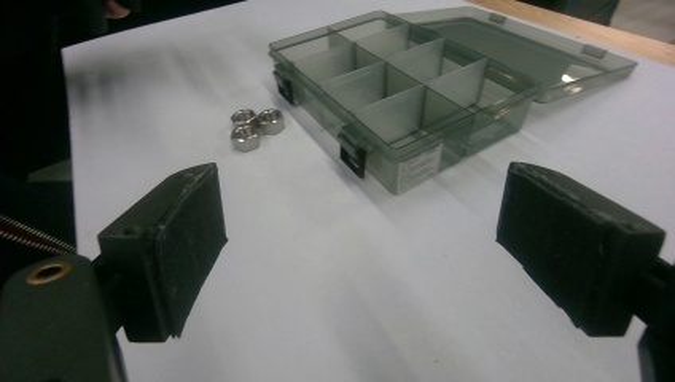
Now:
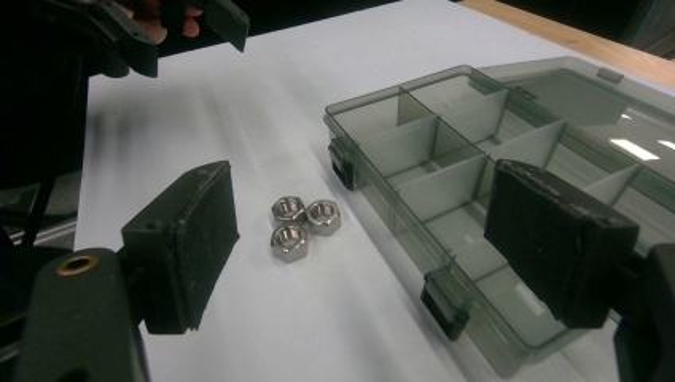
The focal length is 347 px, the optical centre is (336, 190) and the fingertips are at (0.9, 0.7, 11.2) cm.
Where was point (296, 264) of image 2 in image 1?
[251, 152]
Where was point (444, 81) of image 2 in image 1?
[366, 24]
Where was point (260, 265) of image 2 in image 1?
[224, 155]
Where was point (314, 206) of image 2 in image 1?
[263, 113]
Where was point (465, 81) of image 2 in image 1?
[382, 25]
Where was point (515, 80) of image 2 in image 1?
[424, 23]
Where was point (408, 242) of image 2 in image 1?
[334, 130]
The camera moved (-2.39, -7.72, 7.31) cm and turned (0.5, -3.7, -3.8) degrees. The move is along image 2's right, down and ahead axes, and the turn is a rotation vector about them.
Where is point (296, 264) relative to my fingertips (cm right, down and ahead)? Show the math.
In image 1: (251, 152)
Lens distortion: small
Without the rotation = (251, 152) rotated by (-0.5, 3.7, 3.8) degrees = (277, 151)
Shift in y = 151 - 264 = -113 px
Pixels from centre = 151 - 190 = -39 px
Depth = (focal length * move down - pixels from centre * move ahead) / shift = (347 * (-7.72) - (-39) * 7.31) / (-113) = (-2678.84 - (-285.09)) / (-113) = -2393.75 / (-113) = 21.2 cm
Right of the camera = (x - centre x) * depth / focal length = (296 - 336) * 21.2 / 347 = -2.4 cm
Down from the camera = (y - centre y) * depth / focal length = (264 - 190) * 21.2 / 347 = 4.5 cm
From the fingertips = (right, down, depth) - fingertips = (-2.4, 4.5, 21.2) - (0.9, 0.7, 11.2) = (-3.3, 3.8, 10.0) cm
Is that point where the fingertips would close? no
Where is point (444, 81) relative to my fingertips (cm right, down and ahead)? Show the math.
In image 1: (366, 24)
Lens distortion: small
Without the rotation = (366, 24) rotated by (-0.5, 3.7, 3.8) degrees = (399, 29)
Shift in y = 29 - 81 = -52 px
Pixels from centre = 29 - 190 = -161 px
Depth = (focal length * move down - pixels from centre * move ahead) / shift = (347 * (-7.72) - (-161) * 7.31) / (-52) = (-2678.84 - (-1176.91)) / (-52) = -1501.93 / (-52) = 28.9 cm
Right of the camera = (x - centre x) * depth / focal length = (444 - 336) * 28.9 / 347 = 9.0 cm
Down from the camera = (y - centre y) * depth / focal length = (81 - 190) * 28.9 / 347 = -9.1 cm
From the fingertips = (right, down, depth) - fingertips = (9.0, -9.1, 28.9) - (0.9, 0.7, 11.2) = (8.1, -9.8, 17.7) cm
Is that point where the fingertips would close? no
